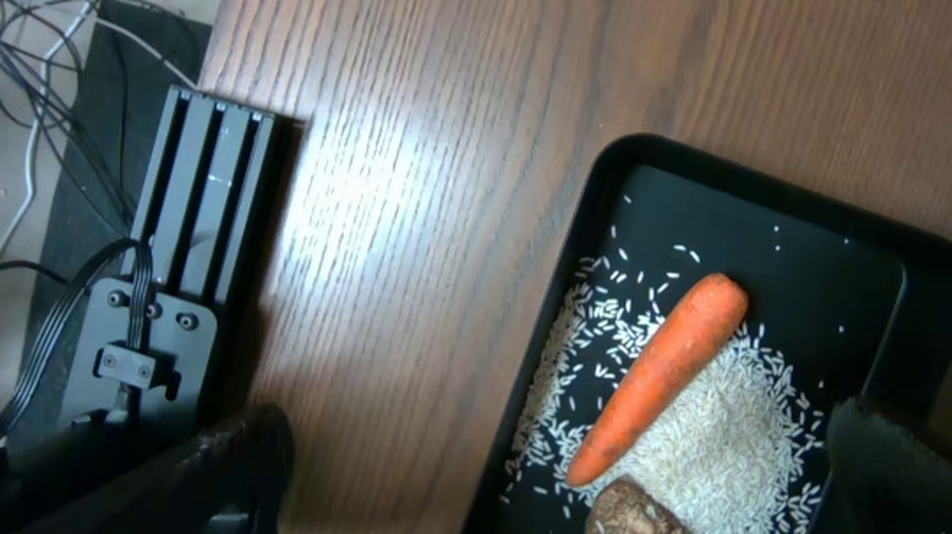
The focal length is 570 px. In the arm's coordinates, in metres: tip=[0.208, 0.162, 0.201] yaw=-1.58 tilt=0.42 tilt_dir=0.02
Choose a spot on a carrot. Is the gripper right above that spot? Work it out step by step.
Carrot: pixel (695, 332)
Where the gripper would land: (564, 281)
Offset right in the image ≈ 0.064 m
Offset up in the image ≈ -0.022 m
Image right, in the arm's axes = (cos(yaw), sin(yaw)) = (cos(-1.58), sin(-1.58)) = (-0.009, -1.000)
Image up, in the arm's axes = (-sin(yaw), cos(yaw)) = (1.000, -0.009)
Move = offset right * image right + offset up * image up = 0.064 * (-0.009, -1.000) + (-0.022) * (1.000, -0.009) = (-0.023, -0.064) m
New position = tip + move = (0.208, 0.162) + (-0.023, -0.064) = (0.185, 0.098) m
Length of the move = sqrt((-0.023)^2 + (-0.064)^2) = 0.068 m
Lined up (within 0.02 m)? 0.068 >= 0.02, so no
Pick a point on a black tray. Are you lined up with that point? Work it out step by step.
Black tray: pixel (861, 289)
Where the gripper would land: (564, 281)
Offset right in the image ≈ 0.156 m
Offset up in the image ≈ -0.004 m
Image right, in the arm's axes = (cos(yaw), sin(yaw)) = (cos(-1.58), sin(-1.58)) = (-0.009, -1.000)
Image up, in the arm's axes = (-sin(yaw), cos(yaw)) = (1.000, -0.009)
Move = offset right * image right + offset up * image up = 0.156 * (-0.009, -1.000) + (-0.004) * (1.000, -0.009) = (-0.005, -0.156) m
New position = tip + move = (0.208, 0.162) + (-0.005, -0.156) = (0.203, 0.006) m
Length of the move = sqrt((-0.005)^2 + (-0.156)^2) = 0.156 m
Lined up (within 0.02 m)? 0.156 >= 0.02, so no
